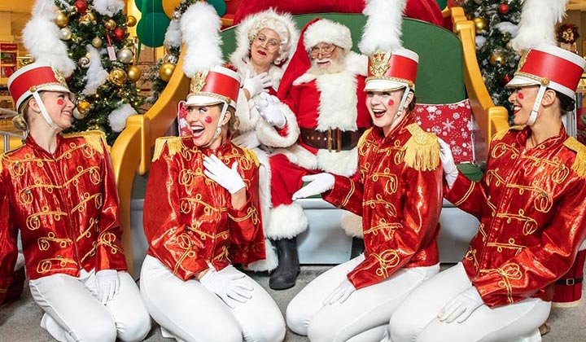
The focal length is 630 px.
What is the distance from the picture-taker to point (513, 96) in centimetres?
233

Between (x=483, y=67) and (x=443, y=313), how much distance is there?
2.74m

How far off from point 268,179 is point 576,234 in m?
1.58

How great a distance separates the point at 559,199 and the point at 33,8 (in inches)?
116

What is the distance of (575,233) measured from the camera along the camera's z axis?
2113 mm

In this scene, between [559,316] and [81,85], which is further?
[81,85]

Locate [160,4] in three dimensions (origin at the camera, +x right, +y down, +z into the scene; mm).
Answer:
(-985, -1239, 4715)

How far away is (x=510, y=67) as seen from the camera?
169 inches

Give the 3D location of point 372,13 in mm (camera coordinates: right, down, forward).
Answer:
(335, -664, 2670)

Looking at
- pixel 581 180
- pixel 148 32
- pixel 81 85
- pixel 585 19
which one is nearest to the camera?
pixel 581 180

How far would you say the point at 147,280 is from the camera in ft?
8.25

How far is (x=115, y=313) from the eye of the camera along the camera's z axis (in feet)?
8.18

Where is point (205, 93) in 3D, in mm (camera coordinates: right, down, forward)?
(-357, -317, 2586)

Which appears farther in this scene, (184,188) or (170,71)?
(170,71)

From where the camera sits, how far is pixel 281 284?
10.4 ft

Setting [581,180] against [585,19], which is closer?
[581,180]

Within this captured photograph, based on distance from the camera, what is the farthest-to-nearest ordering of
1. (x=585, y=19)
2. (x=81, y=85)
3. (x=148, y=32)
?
1. (x=585, y=19)
2. (x=148, y=32)
3. (x=81, y=85)

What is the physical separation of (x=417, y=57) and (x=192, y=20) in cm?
104

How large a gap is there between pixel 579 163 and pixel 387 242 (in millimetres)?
728

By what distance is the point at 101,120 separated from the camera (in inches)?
158

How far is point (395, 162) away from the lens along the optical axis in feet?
7.97

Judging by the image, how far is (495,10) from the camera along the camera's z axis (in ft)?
14.4

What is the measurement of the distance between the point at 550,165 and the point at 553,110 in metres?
0.21
